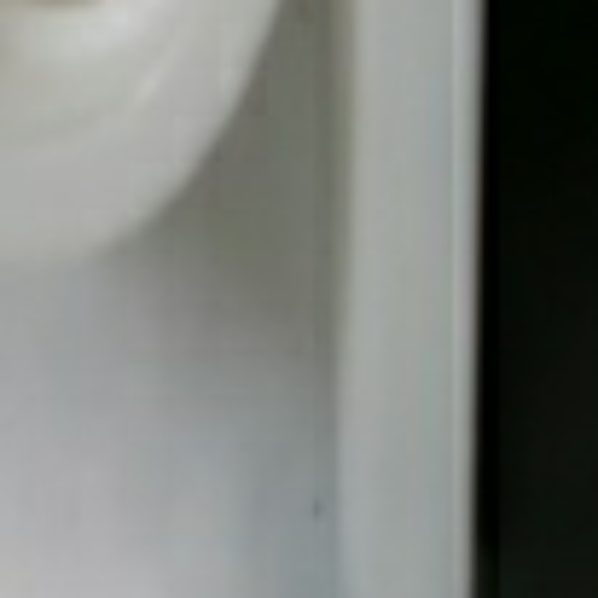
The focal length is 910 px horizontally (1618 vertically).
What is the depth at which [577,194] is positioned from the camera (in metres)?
0.091

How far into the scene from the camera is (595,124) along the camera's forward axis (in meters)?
0.090

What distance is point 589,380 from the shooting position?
0.312ft

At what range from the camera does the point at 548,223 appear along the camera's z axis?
3.61 inches
